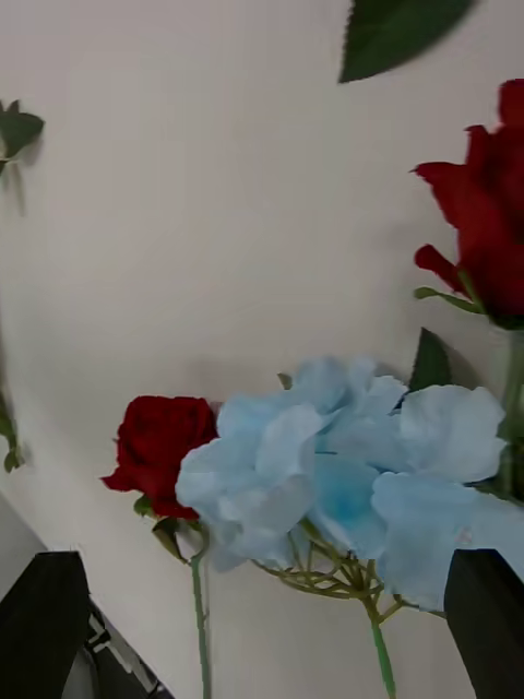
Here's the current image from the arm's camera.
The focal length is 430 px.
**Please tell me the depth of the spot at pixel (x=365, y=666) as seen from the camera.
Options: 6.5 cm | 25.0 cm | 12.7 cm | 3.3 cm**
25.0 cm

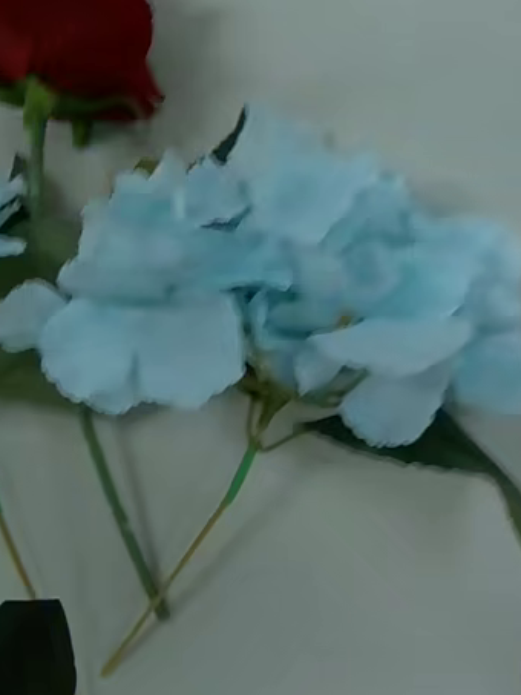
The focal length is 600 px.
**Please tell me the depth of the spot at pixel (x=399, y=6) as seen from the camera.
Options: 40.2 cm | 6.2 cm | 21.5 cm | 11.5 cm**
21.5 cm

